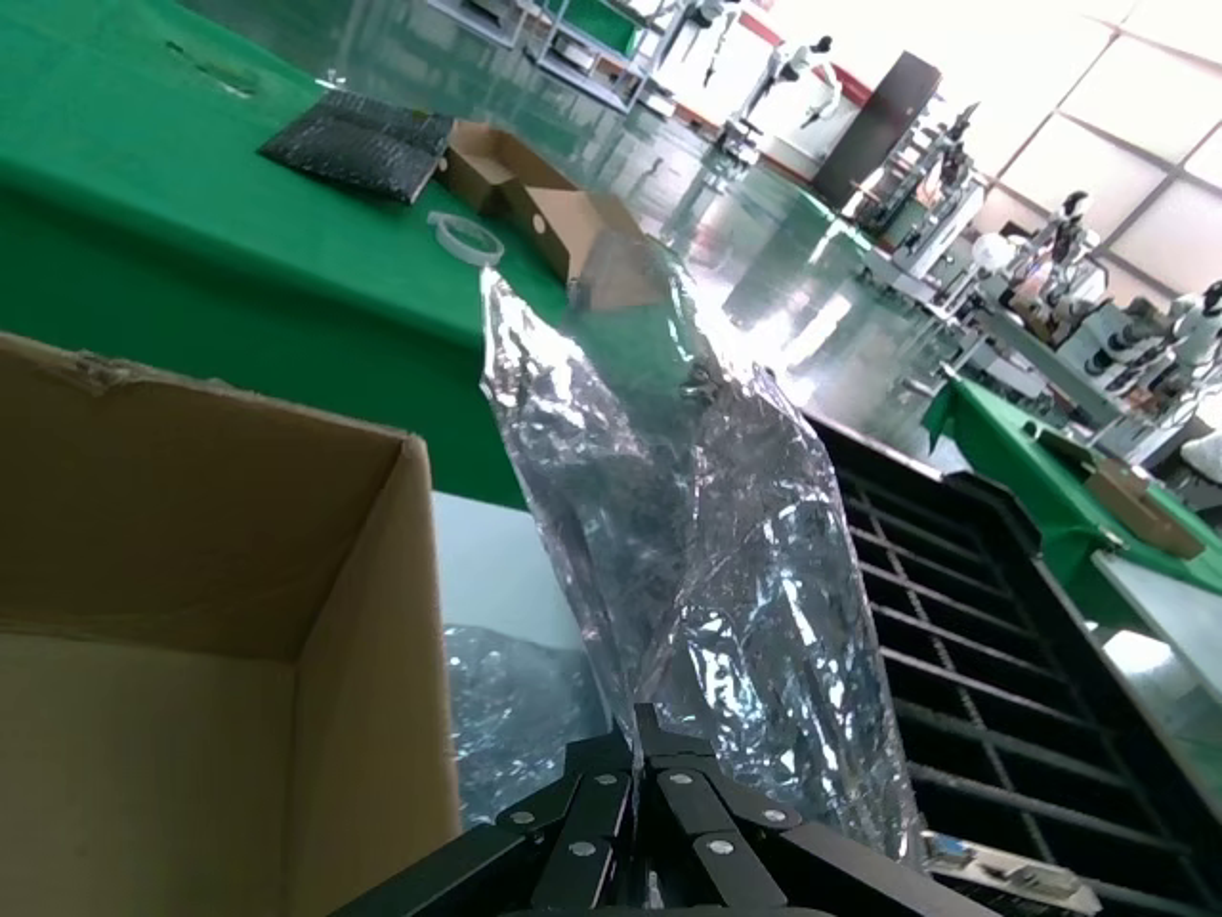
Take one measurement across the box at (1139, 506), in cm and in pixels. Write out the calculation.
Physical span ~ 30.5 cm
Endpoints: (1096, 467), (1194, 555)
Span in pixels = sqrt((1194 - 1096)**2 + (555 - 467)**2) = 132 px
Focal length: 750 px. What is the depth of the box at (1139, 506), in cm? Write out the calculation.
Depth = focal length * physical span / span in pixels = 750 * 30.5 / 132 = 173.3 cm
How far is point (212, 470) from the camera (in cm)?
28.7
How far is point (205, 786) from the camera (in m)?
0.317
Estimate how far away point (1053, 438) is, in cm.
184.5
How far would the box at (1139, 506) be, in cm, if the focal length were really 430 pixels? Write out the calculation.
Depth = focal length * physical span / span in pixels = 430 * 30.5 / 132 = 99.4 cm
